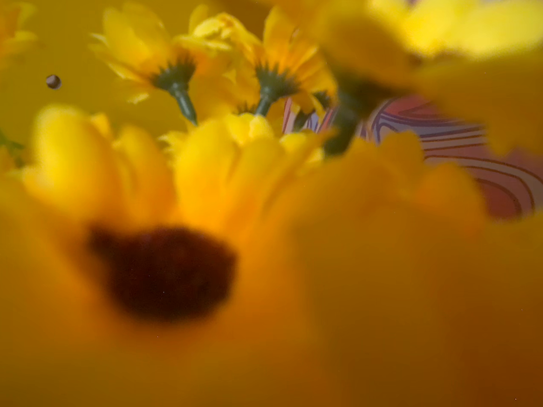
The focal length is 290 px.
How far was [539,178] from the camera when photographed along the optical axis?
311 mm

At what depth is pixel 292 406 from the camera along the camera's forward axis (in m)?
0.046

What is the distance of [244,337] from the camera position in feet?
0.171

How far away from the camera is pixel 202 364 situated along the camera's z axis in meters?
0.050

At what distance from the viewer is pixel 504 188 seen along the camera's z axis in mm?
332

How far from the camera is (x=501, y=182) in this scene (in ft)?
1.091

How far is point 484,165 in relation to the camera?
336mm

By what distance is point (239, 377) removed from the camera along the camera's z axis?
48mm
